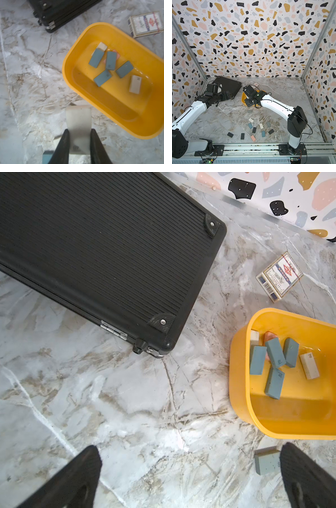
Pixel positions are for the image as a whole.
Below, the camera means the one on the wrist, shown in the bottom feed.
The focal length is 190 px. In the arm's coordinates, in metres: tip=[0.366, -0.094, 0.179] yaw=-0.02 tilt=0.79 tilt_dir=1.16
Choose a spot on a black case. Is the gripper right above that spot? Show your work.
Black case: at (70, 245)
Where the gripper would land: (146, 419)
Error right in the picture ≈ -0.095 m
Error up in the picture ≈ 0.173 m
Picture right, in the arm's axes = (cos(yaw), sin(yaw)) = (cos(-0.02), sin(-0.02)) = (1.000, -0.020)
Picture up, in the arm's axes = (-sin(yaw), cos(yaw)) = (0.020, 1.000)
Move = error right × picture right + error up × picture up = -0.095 × (1.000, -0.020) + 0.173 × (0.020, 1.000) = (-0.092, 0.175) m
New position = tip + move = (0.366, -0.094) + (-0.092, 0.175) = (0.274, 0.081) m
Distance to move = √((-0.092)² + 0.175²) = 0.198 m
Lined up (within 0.02 m)? 0.198 ≥ 0.02, so no
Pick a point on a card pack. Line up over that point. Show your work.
Card pack: at (279, 275)
Where the gripper would land: (146, 419)
Error right in the picture ≈ 0.230 m
Error up in the picture ≈ 0.230 m
Picture right, in the arm's axes = (cos(yaw), sin(yaw)) = (cos(-0.02), sin(-0.02)) = (1.000, -0.020)
Picture up, in the arm's axes = (-sin(yaw), cos(yaw)) = (0.020, 1.000)
Move = error right × picture right + error up × picture up = 0.230 × (1.000, -0.020) + 0.230 × (0.020, 1.000) = (0.235, 0.225) m
New position = tip + move = (0.366, -0.094) + (0.235, 0.225) = (0.601, 0.131) m
Distance to move = √(0.235² + 0.225²) = 0.325 m
Lined up already (within 0.02 m)? 0.325 ≥ 0.02, so no
